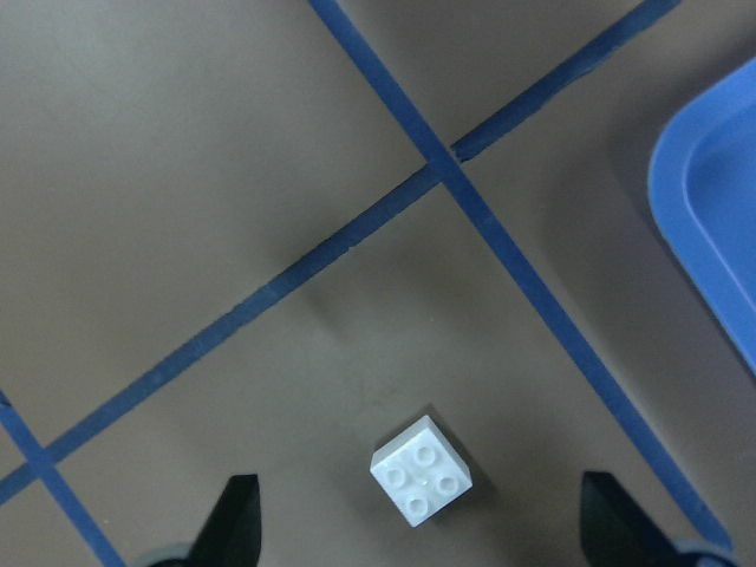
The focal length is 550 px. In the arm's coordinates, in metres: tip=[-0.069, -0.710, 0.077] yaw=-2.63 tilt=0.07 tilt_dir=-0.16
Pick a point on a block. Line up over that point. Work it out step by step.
Block: pixel (422, 469)
Spot straight below the gripper: (419, 404)
Error right in the picture: about 0.000 m
Error up in the picture: about -0.024 m
Picture right, in the arm's axes = (cos(yaw), sin(yaw)) = (cos(-2.63), sin(-2.63)) = (-0.872, -0.490)
Picture up, in the arm's axes = (-sin(yaw), cos(yaw)) = (0.490, -0.872)
Move = error right * picture right + error up * picture up = 0.000 * (-0.872, -0.490) + (-0.024) * (0.490, -0.872) = (-0.012, 0.021) m
Goal = tip + move = (-0.069, -0.710) + (-0.012, 0.021) = (-0.081, -0.689) m
Distance to move = sqrt((-0.012)^2 + 0.021^2) = 0.024 m
Lined up before moving (within 0.02 m)? 0.024 >= 0.02, so no
